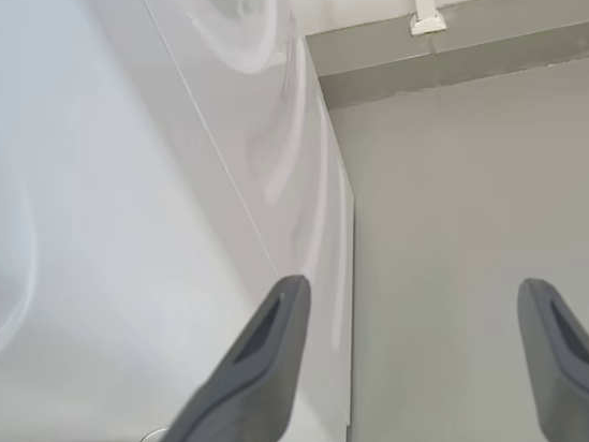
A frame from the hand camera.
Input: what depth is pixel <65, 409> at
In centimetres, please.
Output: Depth: 42.7 centimetres.
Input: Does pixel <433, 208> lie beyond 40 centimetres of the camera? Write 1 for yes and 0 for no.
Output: 1
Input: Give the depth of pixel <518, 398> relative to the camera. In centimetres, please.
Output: Looks like 47.1 centimetres.
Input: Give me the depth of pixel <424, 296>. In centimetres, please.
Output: I'd estimate 60.5 centimetres.
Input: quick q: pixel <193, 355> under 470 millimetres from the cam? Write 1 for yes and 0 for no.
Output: 1
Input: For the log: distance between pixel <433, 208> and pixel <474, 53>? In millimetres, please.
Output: Around 388 millimetres, point to point.
